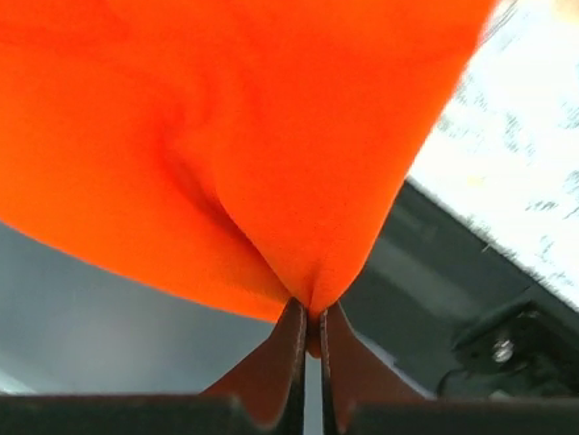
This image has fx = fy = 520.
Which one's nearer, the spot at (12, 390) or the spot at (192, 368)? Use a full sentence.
Between the spot at (12, 390) and the spot at (192, 368), the lens is nearest to the spot at (192, 368).
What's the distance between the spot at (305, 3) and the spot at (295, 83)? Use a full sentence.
The spot at (305, 3) and the spot at (295, 83) sit about 3.2 centimeters from each other.
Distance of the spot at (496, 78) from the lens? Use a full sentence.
The distance from the camera to the spot at (496, 78) is 23.2 centimeters.
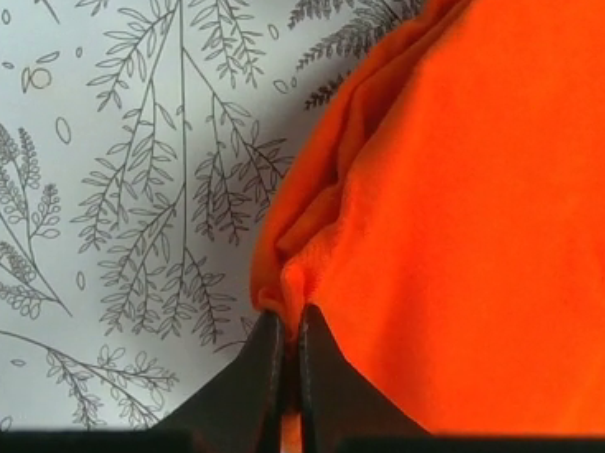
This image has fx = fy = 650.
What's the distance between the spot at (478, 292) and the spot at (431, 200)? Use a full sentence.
The spot at (478, 292) and the spot at (431, 200) sit about 3.3 centimeters from each other.
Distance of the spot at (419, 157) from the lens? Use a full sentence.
The distance from the camera to the spot at (419, 157) is 18.2 centimeters.
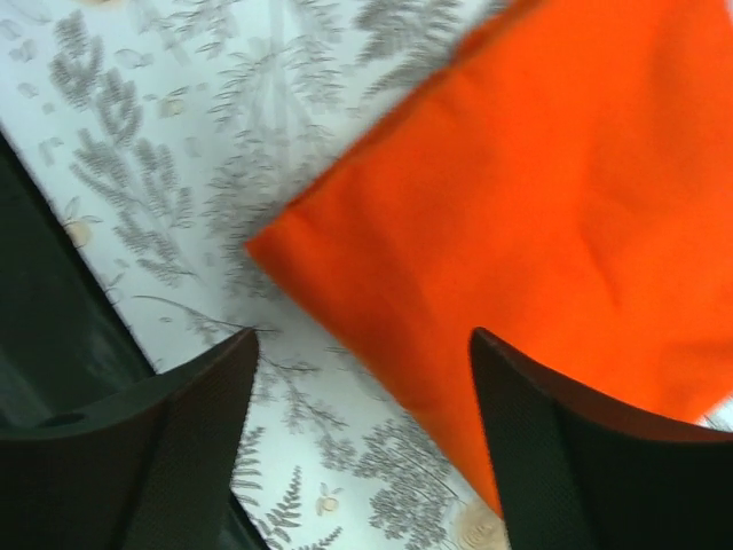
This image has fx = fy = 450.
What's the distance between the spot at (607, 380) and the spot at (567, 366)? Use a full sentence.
The spot at (607, 380) and the spot at (567, 366) sit about 2.4 centimeters from each other.
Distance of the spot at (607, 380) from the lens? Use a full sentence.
The distance from the camera to the spot at (607, 380) is 20.8 centimeters.
